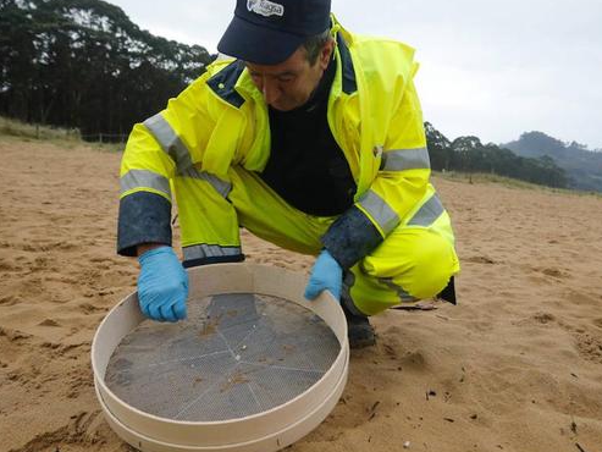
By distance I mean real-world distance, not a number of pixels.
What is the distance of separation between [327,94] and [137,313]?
105cm

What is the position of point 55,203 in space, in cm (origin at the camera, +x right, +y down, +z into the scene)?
(-229, -21, 483)

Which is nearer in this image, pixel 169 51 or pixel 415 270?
pixel 415 270

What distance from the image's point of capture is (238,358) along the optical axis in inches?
62.6

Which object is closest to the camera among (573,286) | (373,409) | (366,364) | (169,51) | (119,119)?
(373,409)

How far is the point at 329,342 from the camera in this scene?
1659 millimetres

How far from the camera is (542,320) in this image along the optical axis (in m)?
2.20

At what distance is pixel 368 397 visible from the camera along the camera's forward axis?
4.99 feet

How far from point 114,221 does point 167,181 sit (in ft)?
8.83

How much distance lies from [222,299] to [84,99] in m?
28.3

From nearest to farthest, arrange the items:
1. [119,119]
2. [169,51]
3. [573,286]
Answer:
[573,286], [119,119], [169,51]

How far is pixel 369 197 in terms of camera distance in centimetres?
171

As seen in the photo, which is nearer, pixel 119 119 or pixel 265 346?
pixel 265 346

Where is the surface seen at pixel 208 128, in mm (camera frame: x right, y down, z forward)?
(-332, -355, 1813)

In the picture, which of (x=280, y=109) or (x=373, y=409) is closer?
(x=373, y=409)

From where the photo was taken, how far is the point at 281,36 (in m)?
1.52

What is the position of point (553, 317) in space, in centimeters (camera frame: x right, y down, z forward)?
(126, 46, 224)

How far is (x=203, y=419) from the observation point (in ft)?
4.35

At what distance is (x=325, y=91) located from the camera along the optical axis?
5.80ft

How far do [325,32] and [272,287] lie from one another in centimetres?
99

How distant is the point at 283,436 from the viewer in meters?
1.24

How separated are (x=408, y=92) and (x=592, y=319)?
1.51 m

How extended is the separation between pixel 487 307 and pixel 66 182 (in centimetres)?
580
